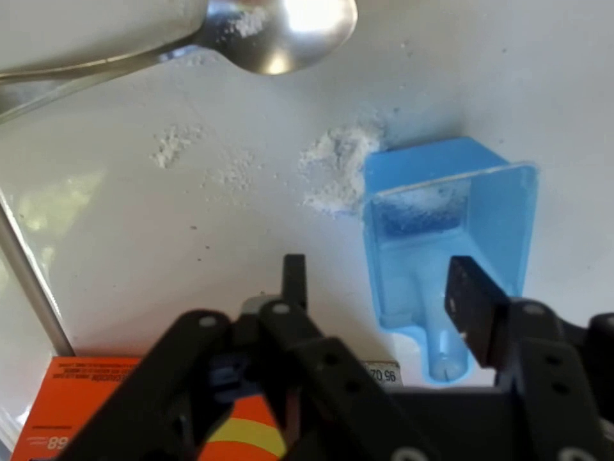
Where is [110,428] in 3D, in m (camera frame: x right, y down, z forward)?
(-0.035, 0.035, 0.082)

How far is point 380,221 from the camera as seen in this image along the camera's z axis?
0.221 meters

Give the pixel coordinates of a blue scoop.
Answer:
(428, 249)

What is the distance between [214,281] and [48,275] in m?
0.090

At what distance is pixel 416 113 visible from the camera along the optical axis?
0.195 m

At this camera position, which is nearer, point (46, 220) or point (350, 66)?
point (350, 66)

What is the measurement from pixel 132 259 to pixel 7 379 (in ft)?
0.512

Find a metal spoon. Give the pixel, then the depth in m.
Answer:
[287,35], 0.159 m

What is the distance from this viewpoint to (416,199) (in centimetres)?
21.1

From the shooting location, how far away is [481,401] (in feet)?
0.312

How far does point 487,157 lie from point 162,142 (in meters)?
0.132

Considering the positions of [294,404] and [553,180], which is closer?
[294,404]

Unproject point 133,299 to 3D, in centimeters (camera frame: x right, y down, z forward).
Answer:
(-9.9, 3.9, 26.3)

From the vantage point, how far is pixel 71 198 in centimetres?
21.7

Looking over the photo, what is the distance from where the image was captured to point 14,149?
0.654ft

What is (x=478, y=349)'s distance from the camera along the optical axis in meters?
0.142

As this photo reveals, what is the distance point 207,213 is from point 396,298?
0.097 metres

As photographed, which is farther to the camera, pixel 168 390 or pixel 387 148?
pixel 387 148

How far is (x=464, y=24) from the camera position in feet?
0.571
